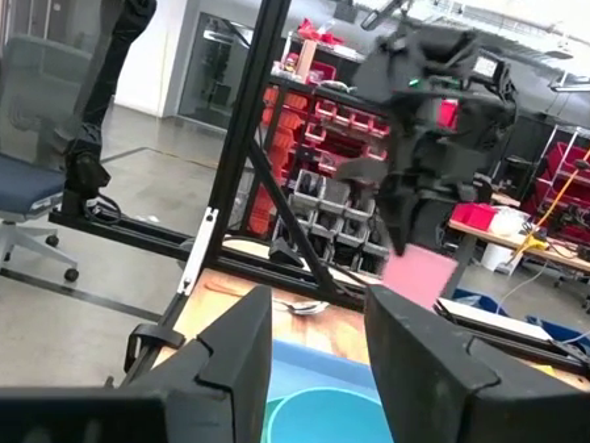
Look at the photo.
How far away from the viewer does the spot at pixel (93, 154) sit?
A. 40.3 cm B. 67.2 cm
B.
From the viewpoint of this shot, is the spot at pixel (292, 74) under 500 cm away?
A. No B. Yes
B.
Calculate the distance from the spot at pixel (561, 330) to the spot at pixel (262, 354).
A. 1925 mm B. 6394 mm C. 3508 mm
C.
